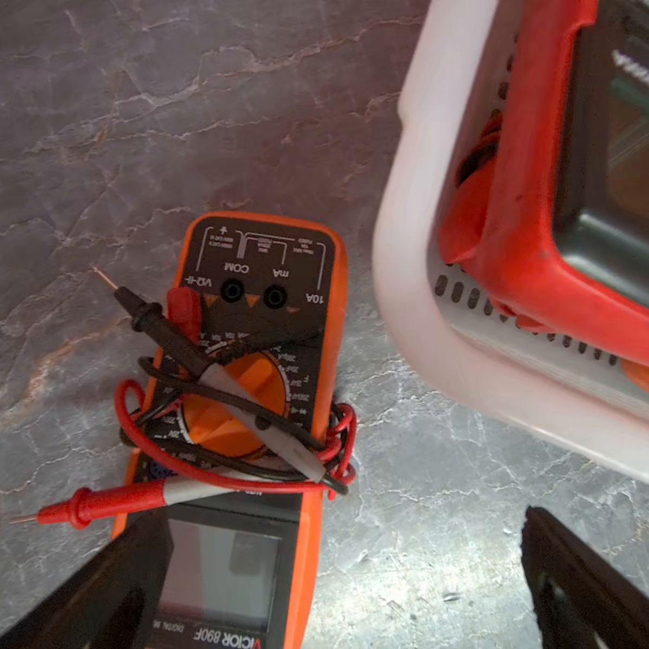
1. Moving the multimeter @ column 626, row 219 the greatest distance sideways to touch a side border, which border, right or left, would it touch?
Left.
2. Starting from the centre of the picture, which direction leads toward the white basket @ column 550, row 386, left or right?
Right.
